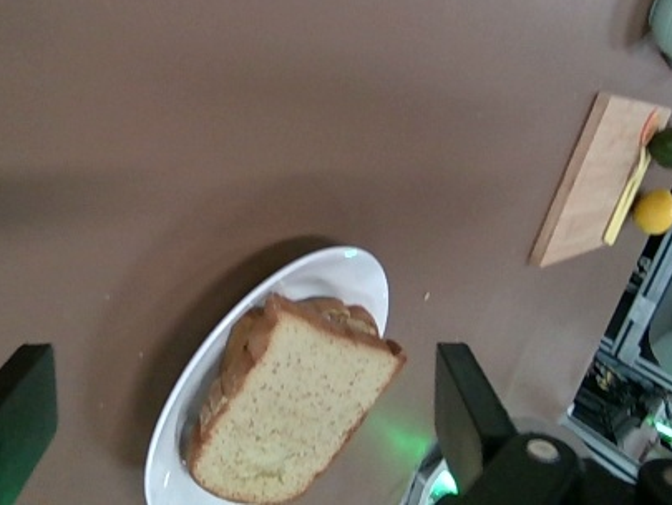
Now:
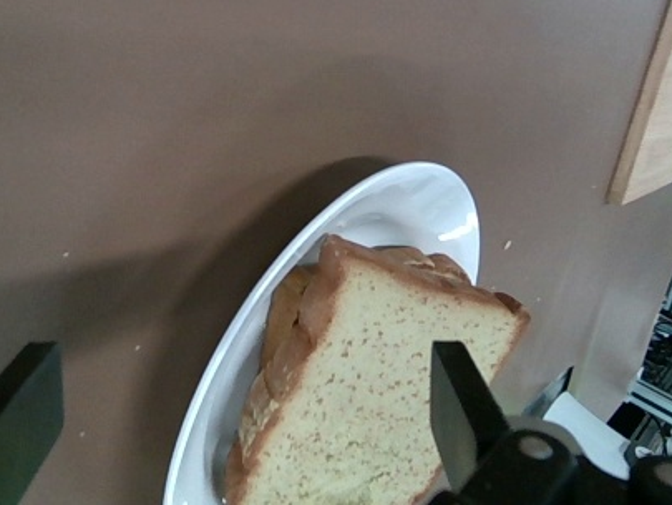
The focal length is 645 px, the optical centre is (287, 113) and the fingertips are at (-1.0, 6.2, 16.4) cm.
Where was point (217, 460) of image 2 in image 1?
[183, 433]
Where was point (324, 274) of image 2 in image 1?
[266, 318]
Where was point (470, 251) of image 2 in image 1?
[380, 306]
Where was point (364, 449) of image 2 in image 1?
[282, 436]
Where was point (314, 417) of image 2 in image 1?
[250, 411]
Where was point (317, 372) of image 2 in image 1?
[255, 382]
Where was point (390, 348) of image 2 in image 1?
[305, 370]
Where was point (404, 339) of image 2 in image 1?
[315, 365]
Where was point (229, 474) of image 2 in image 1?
[191, 442]
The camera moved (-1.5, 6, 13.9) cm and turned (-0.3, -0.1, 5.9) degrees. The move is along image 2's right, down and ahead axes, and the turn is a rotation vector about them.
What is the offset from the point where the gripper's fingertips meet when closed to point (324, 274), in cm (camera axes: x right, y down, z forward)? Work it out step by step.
Same point in image 1: (266, 318)
Lens distortion: small
Without the rotation = (266, 318) rotated by (0.3, 0.1, -5.9) degrees = (288, 315)
Disparity in y = 315 - 274 = 41 px
Pixels from centre = 315 - 113 = 202 px
Depth = (focal length * move down - pixels from centre * move ahead) / disparity = (645 * 6 - 202 * 13.9) / 41 = (3870 - 2807.8) / 41 = 1062.2 / 41 = 25.9 cm
Right of the camera = (x - centre x) * depth / focal length = (324 - 287) * 25.9 / 645 = 1.5 cm
Down from the camera = (y - centre y) * depth / focal length = (274 - 113) * 25.9 / 645 = 6.5 cm
Offset = (right, down, depth) - fingertips = (1.5, 6.5, 25.9) - (-1.0, 6.2, 16.4) = (2.5, 0.3, 9.5) cm
Between the fingers? no
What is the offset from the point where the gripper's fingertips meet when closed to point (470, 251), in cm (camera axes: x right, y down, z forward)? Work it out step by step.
Same point in image 1: (380, 306)
Lens distortion: small
Without the rotation = (380, 306) rotated by (0.3, 0.1, -5.9) degrees = (400, 292)
Disparity in x = 400 - 470 = -70 px
Pixels from centre = 400 - 287 = 113 px
Depth = (focal length * move right - pixels from centre * move ahead) / disparity = (645 * (-1.5) - 113 * 13.9) / (-70) = (-967.5 - 1570.7) / (-70) = -2538.2 / (-70) = 36.3 cm
Right of the camera = (x - centre x) * depth / focal length = (470 - 287) * 36.3 / 645 = 10.3 cm
Down from the camera = (y - centre y) * depth / focal length = (251 - 113) * 36.3 / 645 = 7.8 cm
Offset = (right, down, depth) - fingertips = (10.3, 7.8, 36.3) - (-1.0, 6.2, 16.4) = (11.3, 1.6, 19.9) cm
Between the fingers? no
